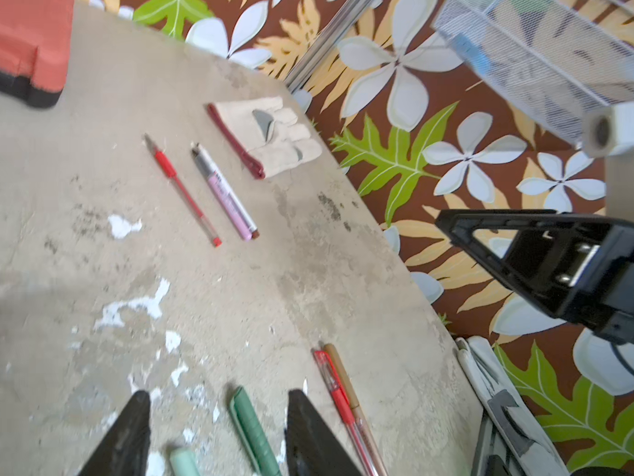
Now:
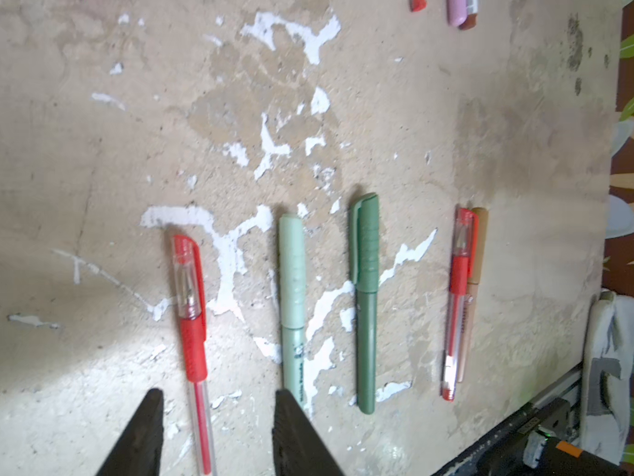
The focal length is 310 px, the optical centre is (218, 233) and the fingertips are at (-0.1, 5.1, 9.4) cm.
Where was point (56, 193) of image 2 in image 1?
out of view
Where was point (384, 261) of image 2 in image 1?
[277, 433]
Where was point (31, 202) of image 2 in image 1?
out of view
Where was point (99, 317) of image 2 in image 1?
out of view
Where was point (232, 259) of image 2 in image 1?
out of view
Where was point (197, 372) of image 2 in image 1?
out of view
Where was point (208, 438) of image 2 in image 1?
out of view
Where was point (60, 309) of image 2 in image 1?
out of view
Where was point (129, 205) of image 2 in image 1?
out of view
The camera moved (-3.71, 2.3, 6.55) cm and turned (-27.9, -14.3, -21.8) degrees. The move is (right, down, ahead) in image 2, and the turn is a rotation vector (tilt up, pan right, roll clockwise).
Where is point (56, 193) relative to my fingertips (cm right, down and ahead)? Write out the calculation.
In image 1: out of view, so can't triangulate
Depth by eye ≈ 12.2 cm
Right of the camera = (x − centre x) × depth / focal length = (56 − 218) × 12.2 / 310 = -6.4 cm
Down from the camera = (y − centre y) × depth / focal length = (193 − 233) × 12.2 / 310 = -1.6 cm
From the fingertips = (right, down, depth) − fingertips = (-6.4, -1.6, 12.2) − (-0.1, 5.1, 9.4) = (-6.3, -6.7, 2.8) cm
Between the fingers? no
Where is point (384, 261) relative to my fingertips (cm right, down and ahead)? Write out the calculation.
In image 1: (277, 433)
Lens distortion: small, but non-square pixels can throw off triangulation
Depth by eye ≈ 21.6 cm
Right of the camera ≈ 11.6 cm
Down from the camera ≈ 1.8 cm
From the fingertips = (right, down, depth) − fingertips = (11.6, 1.8, 21.6) − (-0.1, 5.1, 9.4) = (11.7, -3.3, 12.2) cm
Between the fingers? no
